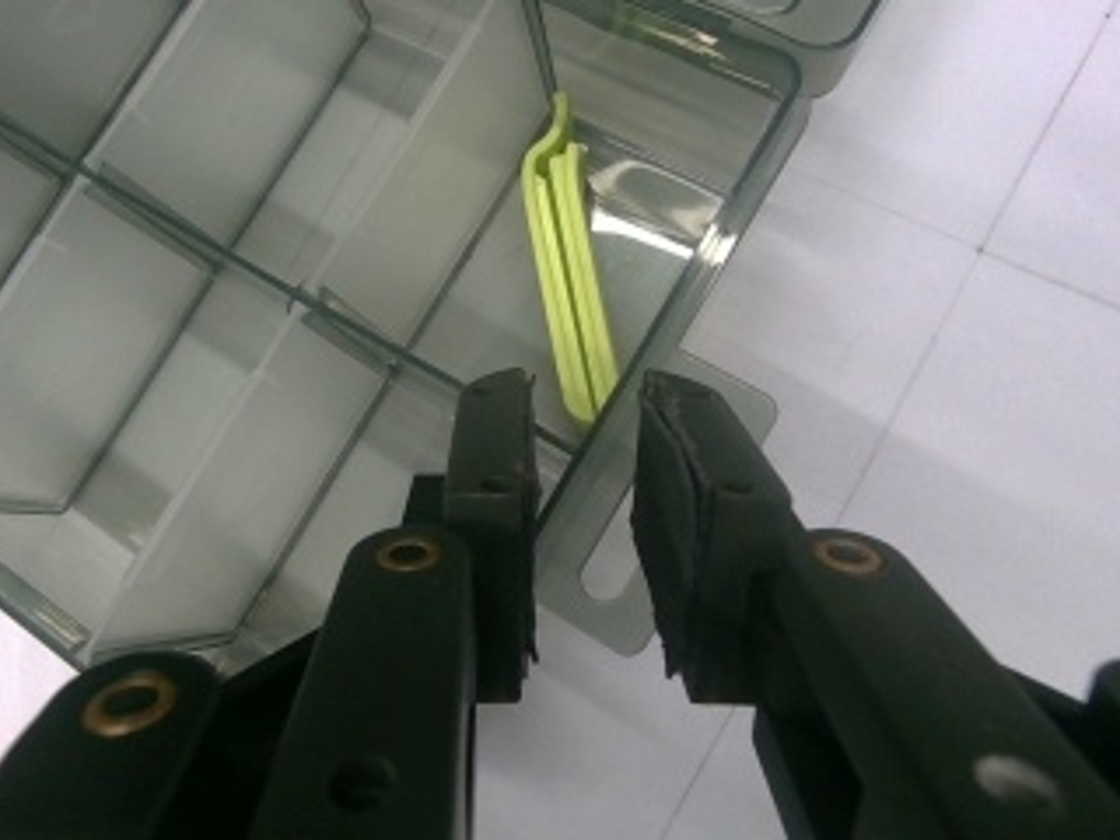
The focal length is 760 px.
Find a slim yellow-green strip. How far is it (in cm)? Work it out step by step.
Location: (565, 264)
Endpoints: (535, 264), (594, 255)
Size in pixels = sqrt((594 - 535)^2 + (264 - 255)^2) = 60 px
Physical size: about 1.1 cm
Depth = focal length * physical size / size in pixels = 760 * 1.1 / 60 = 13.9 cm
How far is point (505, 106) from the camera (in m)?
0.139
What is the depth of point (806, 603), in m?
0.065
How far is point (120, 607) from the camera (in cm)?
11.5
